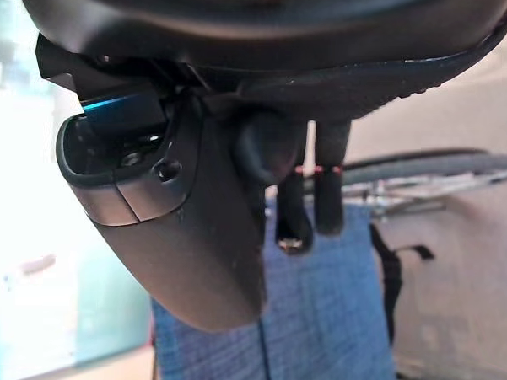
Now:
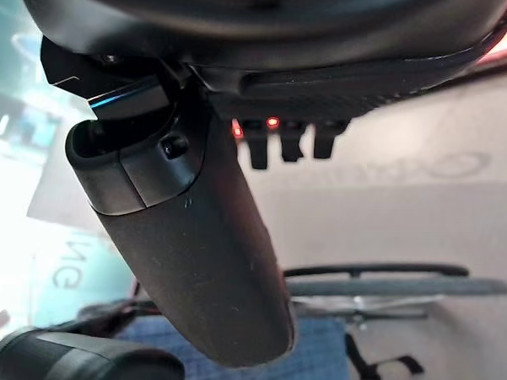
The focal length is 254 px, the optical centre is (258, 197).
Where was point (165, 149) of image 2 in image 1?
on the gripper
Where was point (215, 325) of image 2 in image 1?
moved
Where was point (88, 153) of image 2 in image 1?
on the gripper
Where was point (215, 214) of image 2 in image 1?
on the gripper
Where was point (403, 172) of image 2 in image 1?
hidden
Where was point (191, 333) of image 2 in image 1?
on the gripper
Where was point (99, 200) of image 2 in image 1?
on the gripper
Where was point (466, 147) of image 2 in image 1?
hidden
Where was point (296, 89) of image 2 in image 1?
on the gripper
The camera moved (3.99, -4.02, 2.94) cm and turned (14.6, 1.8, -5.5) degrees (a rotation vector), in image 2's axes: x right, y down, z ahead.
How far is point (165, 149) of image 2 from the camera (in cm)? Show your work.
In image 1: it moves with the camera, so can't triangulate
Estimated depth ≈ 6.0 cm
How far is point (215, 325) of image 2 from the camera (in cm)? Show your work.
In image 1: it moved, so can't triangulate
Estimated depth ≈ 8.6 cm
